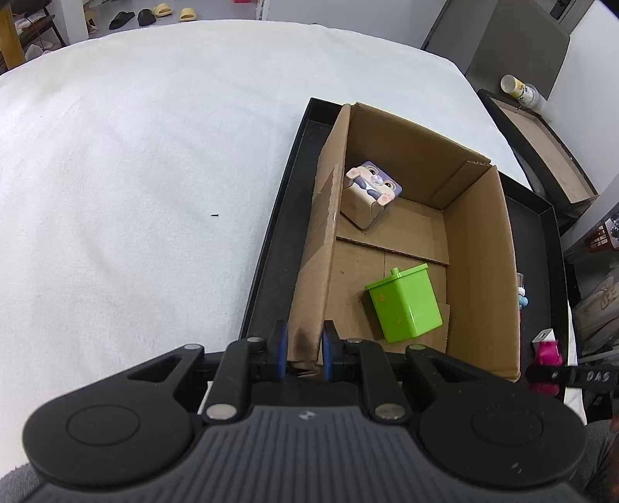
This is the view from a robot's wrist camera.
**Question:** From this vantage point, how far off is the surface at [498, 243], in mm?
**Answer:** 200 mm

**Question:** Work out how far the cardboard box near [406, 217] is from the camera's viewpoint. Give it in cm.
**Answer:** 28 cm

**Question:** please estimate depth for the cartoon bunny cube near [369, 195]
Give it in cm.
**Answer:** 23 cm

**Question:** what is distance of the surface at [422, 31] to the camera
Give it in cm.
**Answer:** 115 cm

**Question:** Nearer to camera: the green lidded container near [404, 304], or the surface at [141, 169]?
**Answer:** the green lidded container near [404, 304]

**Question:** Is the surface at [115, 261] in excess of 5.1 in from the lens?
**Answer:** yes

